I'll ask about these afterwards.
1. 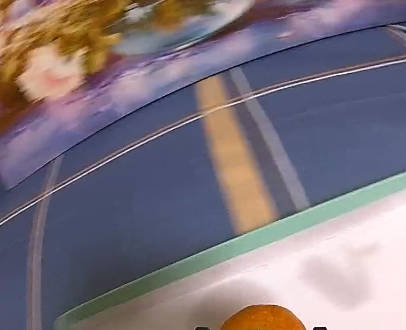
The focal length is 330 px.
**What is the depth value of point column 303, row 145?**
about 0.244 m

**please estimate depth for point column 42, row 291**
about 0.259 m

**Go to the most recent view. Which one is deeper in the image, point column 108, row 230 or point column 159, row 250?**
point column 108, row 230

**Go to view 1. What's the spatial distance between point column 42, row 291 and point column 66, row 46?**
about 0.257 m

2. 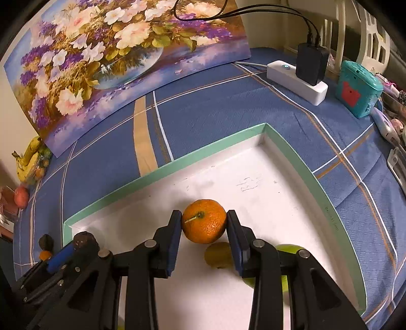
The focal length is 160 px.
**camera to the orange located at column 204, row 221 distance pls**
about 0.107 m

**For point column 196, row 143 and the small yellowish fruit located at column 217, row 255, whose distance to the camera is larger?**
point column 196, row 143

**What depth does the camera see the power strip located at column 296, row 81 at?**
about 0.192 m

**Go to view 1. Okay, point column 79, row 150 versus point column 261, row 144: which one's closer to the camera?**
point column 261, row 144

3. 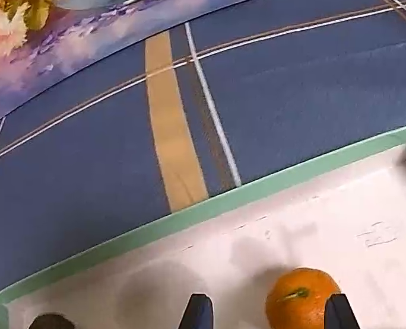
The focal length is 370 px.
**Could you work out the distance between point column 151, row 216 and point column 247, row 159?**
about 0.072 m

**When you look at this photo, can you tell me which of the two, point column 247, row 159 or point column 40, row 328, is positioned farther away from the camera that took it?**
point column 247, row 159

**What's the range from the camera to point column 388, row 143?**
about 0.185 m

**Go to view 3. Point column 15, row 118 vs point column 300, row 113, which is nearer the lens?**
point column 300, row 113

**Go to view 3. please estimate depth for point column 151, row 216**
about 0.232 m

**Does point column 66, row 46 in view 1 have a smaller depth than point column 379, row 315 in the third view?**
no

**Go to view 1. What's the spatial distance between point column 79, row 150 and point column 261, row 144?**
about 0.232 m

